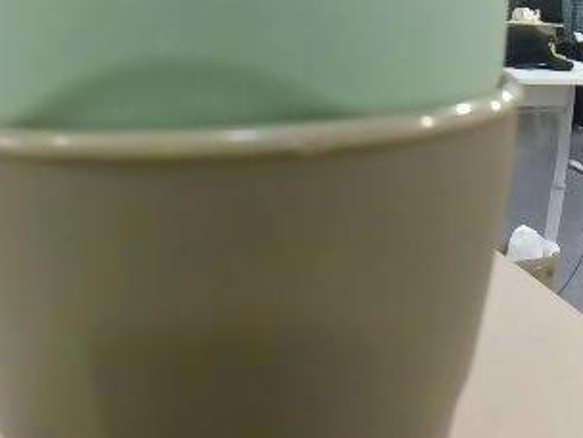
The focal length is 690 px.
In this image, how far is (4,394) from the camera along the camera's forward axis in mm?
73

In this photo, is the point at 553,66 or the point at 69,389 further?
the point at 553,66

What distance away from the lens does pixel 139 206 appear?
0.187ft

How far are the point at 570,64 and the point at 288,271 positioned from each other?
2369 millimetres

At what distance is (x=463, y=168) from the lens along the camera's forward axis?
6.5cm

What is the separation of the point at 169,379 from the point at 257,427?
1.1 cm

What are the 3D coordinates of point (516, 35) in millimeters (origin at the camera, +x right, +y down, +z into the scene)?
(743, -580, 2106)

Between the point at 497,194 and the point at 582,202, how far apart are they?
393.2 centimetres

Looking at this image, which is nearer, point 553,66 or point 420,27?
point 420,27

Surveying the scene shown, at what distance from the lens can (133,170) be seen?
56mm

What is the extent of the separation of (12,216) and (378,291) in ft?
0.115

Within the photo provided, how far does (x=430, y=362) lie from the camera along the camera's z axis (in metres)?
0.074

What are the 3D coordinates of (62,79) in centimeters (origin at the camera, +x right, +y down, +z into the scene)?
(-1.9, -1.2, 5.5)

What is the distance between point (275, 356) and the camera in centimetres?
6.4

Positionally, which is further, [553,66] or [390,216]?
[553,66]

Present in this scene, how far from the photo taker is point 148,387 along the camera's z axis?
0.065m

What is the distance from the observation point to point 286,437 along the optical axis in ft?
0.227

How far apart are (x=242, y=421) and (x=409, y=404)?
20 mm

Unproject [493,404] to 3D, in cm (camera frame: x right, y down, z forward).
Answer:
(13.6, 12.1, 43.3)

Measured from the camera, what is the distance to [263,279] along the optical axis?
0.061 meters
